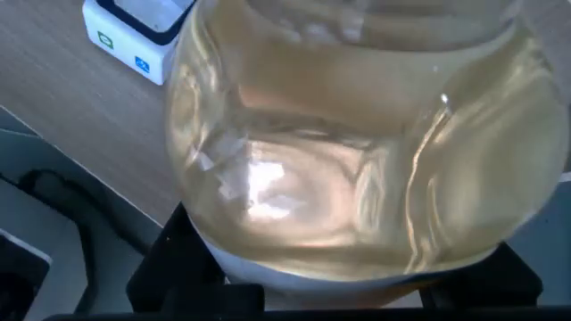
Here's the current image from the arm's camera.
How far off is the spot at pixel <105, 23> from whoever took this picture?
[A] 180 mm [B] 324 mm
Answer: B
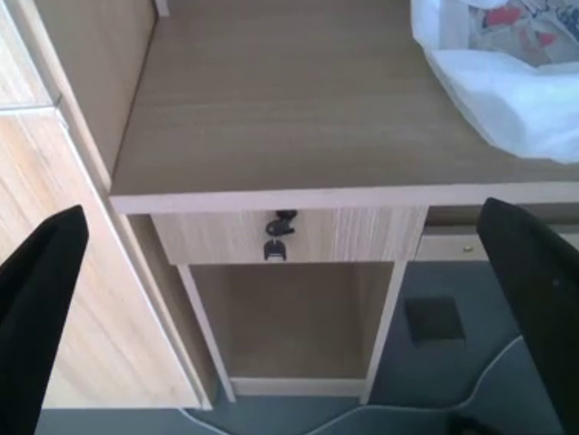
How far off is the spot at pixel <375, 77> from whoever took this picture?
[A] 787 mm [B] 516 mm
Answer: B
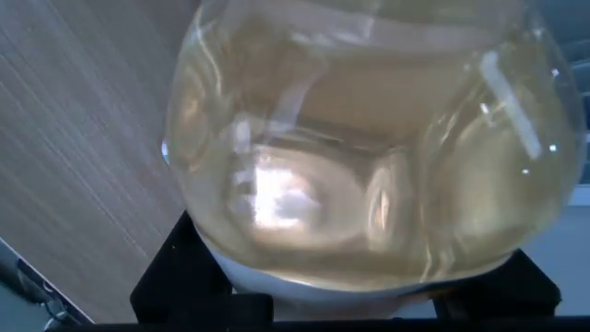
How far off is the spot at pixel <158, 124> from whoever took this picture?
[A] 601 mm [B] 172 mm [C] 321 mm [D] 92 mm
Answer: C
